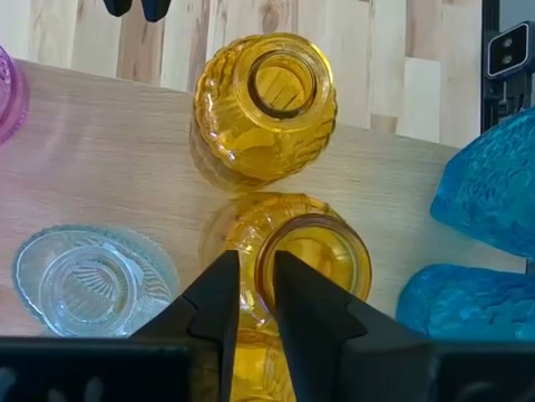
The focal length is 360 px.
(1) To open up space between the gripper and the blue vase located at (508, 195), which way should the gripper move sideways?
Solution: left
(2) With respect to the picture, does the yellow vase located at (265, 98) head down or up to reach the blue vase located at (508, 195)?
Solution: down
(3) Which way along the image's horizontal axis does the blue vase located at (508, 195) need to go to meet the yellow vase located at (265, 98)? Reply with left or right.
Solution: left
